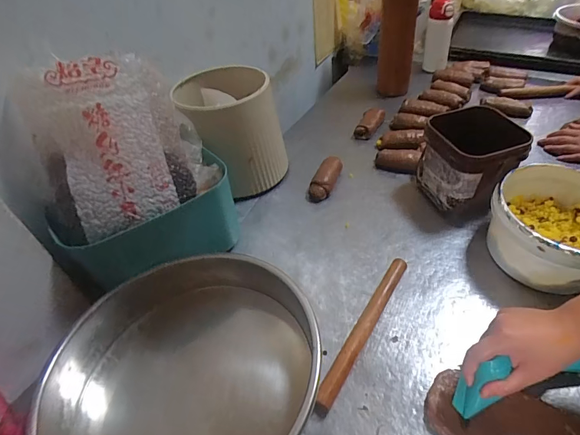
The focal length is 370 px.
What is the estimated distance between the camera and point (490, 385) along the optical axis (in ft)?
1.267

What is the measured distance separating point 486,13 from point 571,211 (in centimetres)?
107.3

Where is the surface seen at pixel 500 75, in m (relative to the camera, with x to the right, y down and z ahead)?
(0.597, -0.404, 0.986)

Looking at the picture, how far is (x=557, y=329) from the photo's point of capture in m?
0.364

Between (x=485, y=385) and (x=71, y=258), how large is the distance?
1.792 ft

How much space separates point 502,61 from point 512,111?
271 mm

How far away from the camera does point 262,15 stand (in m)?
0.843

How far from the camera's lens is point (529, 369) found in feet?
1.206

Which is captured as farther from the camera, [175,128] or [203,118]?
[203,118]

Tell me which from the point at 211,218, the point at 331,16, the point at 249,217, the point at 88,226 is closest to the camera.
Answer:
the point at 88,226

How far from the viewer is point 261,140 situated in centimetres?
70.8

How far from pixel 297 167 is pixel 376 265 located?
30.7 centimetres

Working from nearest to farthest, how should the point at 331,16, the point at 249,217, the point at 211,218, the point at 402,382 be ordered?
1. the point at 402,382
2. the point at 211,218
3. the point at 249,217
4. the point at 331,16

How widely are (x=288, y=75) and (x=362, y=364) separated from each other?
79.7cm

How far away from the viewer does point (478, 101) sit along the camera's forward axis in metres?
0.910

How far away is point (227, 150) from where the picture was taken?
70.1 cm

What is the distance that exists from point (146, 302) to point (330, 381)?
0.994ft

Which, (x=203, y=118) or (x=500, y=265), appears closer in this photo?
(x=500, y=265)

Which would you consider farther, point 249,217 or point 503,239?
point 249,217

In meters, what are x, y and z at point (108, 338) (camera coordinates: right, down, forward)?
(-0.256, 0.172, 0.557)

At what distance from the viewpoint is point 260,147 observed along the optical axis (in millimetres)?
714

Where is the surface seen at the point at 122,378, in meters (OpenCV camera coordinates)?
(-0.244, 0.238, 0.576)

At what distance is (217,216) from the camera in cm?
63.1
